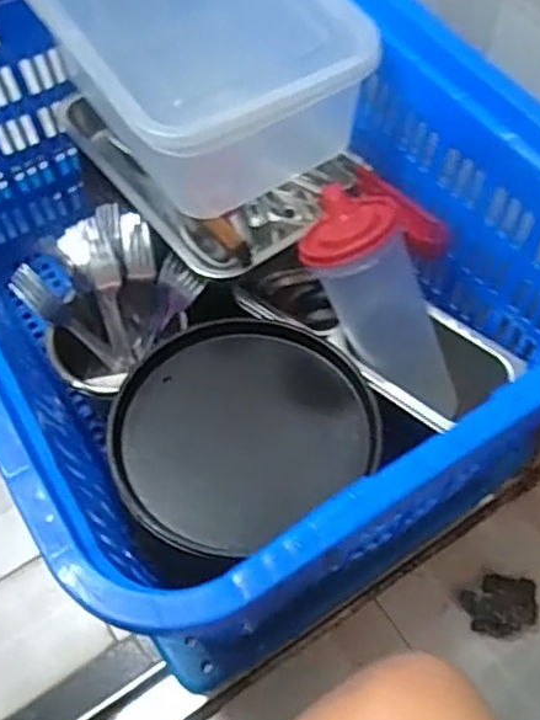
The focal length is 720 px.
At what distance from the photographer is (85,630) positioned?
2.761ft

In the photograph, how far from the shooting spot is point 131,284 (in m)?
0.759

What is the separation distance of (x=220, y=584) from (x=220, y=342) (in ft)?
1.120

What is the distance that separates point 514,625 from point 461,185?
1.710 ft

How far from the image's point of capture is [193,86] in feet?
2.018

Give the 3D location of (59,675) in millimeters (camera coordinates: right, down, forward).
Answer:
(-249, 373, 821)

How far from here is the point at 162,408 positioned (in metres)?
0.645

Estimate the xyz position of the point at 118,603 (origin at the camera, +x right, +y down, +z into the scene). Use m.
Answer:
(-0.080, 0.129, 0.371)

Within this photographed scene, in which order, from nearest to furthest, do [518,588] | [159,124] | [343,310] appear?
[159,124] < [343,310] < [518,588]

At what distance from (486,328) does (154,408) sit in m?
0.325

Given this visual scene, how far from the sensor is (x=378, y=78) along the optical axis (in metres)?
0.664

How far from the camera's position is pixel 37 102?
32.20 inches

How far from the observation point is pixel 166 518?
589 mm

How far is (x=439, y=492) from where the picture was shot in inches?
24.18

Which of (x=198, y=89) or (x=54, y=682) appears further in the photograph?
(x=54, y=682)

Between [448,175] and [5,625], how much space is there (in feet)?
2.320

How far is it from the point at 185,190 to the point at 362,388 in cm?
24.8

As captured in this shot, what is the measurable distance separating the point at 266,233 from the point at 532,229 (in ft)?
0.849

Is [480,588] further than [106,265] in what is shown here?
Yes

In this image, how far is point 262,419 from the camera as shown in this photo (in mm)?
654

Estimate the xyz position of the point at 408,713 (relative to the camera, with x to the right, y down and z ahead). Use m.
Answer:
(0.075, 0.189, 0.366)

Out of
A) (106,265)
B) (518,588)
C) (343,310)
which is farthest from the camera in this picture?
(518,588)

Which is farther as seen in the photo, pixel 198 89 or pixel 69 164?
pixel 69 164
